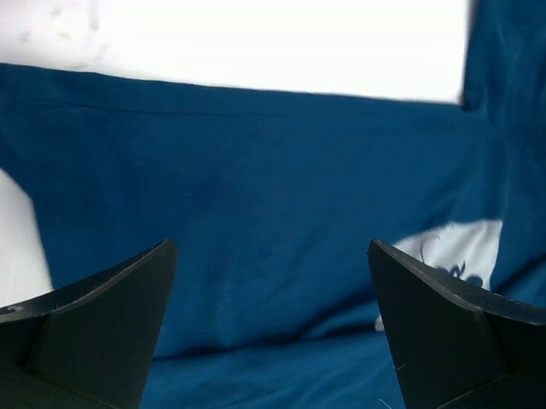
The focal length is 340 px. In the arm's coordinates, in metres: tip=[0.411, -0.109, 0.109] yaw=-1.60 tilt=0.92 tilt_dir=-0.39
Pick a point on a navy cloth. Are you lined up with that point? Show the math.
Navy cloth: at (271, 187)
Going straight down, the gripper lands at: (216, 227)
Offset right in the picture ≈ 0.043 m
Offset up in the picture ≈ 0.029 m
Picture right, in the arm's axes = (cos(yaw), sin(yaw)) = (cos(-1.60), sin(-1.60)) = (-0.029, -1.000)
Picture up, in the arm's axes = (-sin(yaw), cos(yaw)) = (1.000, -0.029)
Move = offset right * picture right + offset up * picture up = 0.043 * (-0.029, -1.000) + 0.029 * (1.000, -0.029) = (0.028, -0.044) m
Goal = tip + move = (0.411, -0.109) + (0.028, -0.044) = (0.439, -0.153) m
Distance to move = sqrt(0.028^2 + (-0.044)^2) = 0.052 m
Lined up (within 0.02 m)? 0.052 >= 0.02, so no
